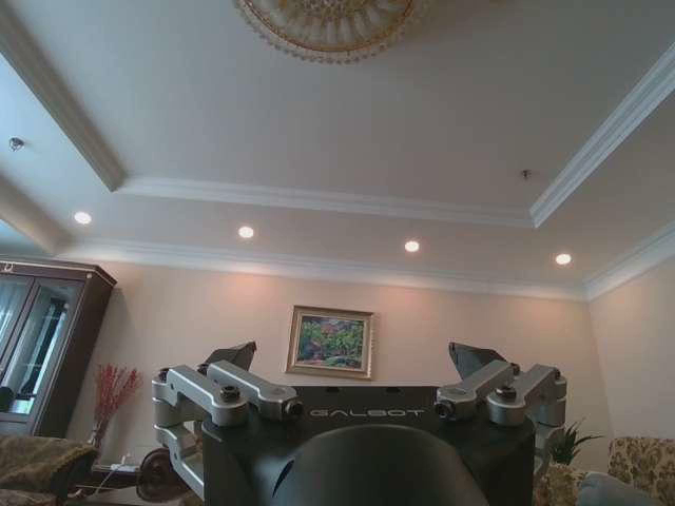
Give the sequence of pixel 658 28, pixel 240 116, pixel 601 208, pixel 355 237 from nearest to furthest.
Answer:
pixel 658 28 → pixel 240 116 → pixel 601 208 → pixel 355 237

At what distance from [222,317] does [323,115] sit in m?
2.244

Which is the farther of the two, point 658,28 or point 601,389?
point 601,389

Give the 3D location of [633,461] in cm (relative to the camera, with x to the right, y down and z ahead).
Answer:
(169.0, 116.2, 231.6)

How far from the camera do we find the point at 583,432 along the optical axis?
361.8cm

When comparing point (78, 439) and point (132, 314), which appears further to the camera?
point (132, 314)

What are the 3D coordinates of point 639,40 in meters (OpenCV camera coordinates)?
(1.452, -1.024, 1.950)

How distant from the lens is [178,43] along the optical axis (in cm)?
216.3

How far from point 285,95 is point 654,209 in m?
2.762

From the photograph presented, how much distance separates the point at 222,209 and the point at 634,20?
2.890m

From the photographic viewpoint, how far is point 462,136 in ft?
8.661

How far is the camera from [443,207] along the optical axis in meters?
3.368

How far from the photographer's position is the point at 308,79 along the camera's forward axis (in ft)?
7.597

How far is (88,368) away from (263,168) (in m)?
2.433

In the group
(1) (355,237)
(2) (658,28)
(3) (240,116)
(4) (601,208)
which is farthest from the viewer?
(1) (355,237)

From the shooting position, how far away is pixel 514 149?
270.7 centimetres

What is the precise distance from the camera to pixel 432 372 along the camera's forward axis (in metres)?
3.796

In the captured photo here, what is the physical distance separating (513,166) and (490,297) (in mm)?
1697

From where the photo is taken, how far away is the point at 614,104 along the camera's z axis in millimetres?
2306

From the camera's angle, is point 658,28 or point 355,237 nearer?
point 658,28

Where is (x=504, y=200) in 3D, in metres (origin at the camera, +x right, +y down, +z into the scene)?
(1.349, -0.435, 3.255)

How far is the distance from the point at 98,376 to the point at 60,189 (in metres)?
1.591

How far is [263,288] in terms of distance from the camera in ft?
13.425
